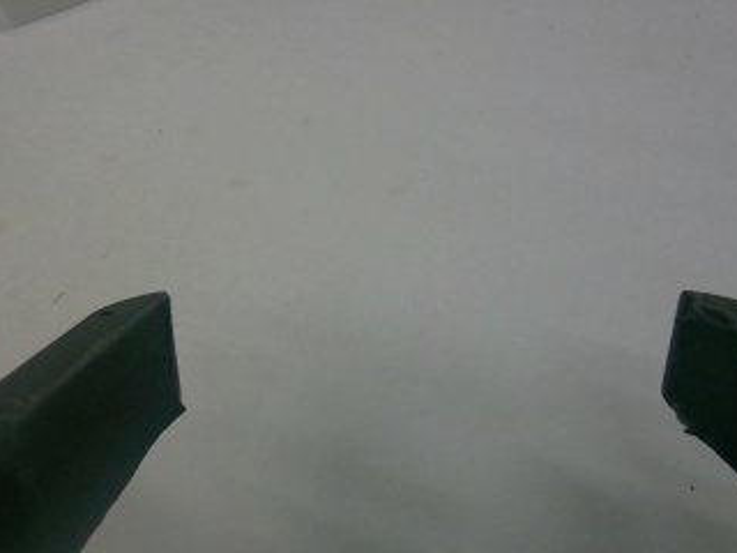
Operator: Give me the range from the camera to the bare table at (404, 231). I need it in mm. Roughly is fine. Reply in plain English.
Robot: It's 166 millimeters away.
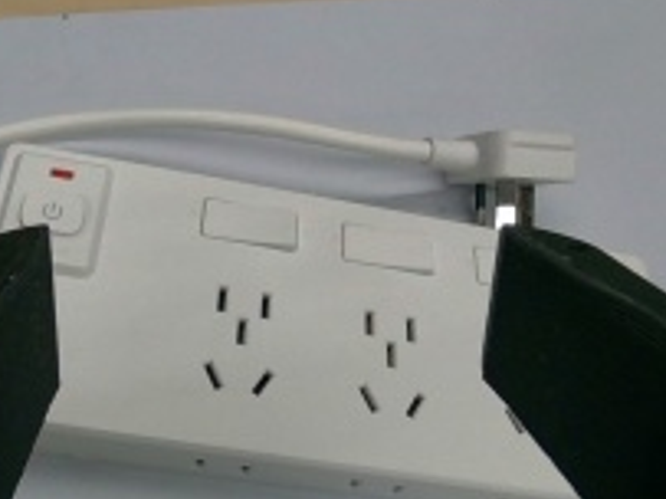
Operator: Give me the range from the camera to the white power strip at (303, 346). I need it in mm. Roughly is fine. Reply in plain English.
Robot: It's 202 millimeters away.
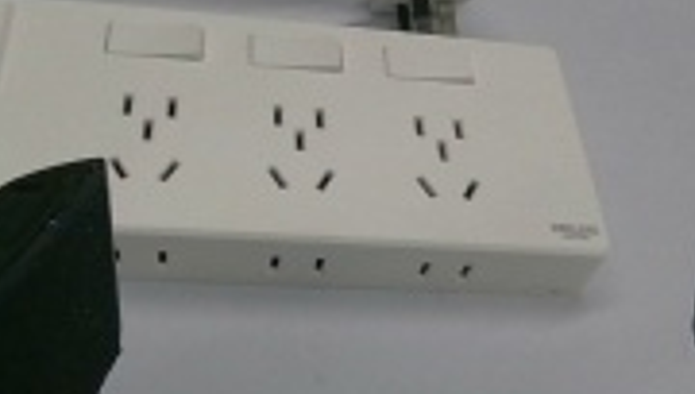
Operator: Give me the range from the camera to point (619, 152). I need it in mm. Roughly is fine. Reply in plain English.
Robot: It's 300 millimeters away.
